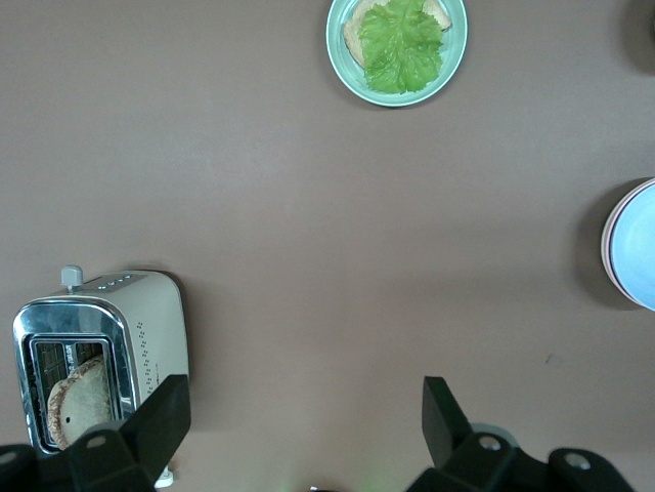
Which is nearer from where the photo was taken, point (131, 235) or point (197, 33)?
point (197, 33)

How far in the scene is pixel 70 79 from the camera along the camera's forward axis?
0.611m

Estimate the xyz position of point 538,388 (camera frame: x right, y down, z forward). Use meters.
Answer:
(0.346, 0.230, 0.654)

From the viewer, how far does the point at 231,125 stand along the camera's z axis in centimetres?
61.1

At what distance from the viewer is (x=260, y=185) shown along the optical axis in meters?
0.623

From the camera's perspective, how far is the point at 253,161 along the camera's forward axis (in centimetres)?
61.8

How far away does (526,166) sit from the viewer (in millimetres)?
602

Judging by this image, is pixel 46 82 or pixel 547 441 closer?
pixel 46 82

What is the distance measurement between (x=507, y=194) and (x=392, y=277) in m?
0.218

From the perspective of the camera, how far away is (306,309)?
650 millimetres

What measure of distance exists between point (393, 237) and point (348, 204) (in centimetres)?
8.8

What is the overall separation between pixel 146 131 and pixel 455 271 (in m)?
0.535

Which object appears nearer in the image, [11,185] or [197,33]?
[197,33]

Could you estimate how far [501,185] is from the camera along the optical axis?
1.994 feet

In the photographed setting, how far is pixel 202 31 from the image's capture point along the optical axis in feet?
1.943

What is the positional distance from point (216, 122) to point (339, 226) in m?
0.249

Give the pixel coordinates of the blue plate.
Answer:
[641,247]

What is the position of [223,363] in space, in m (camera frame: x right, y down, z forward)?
(-0.182, 0.192, 0.673)
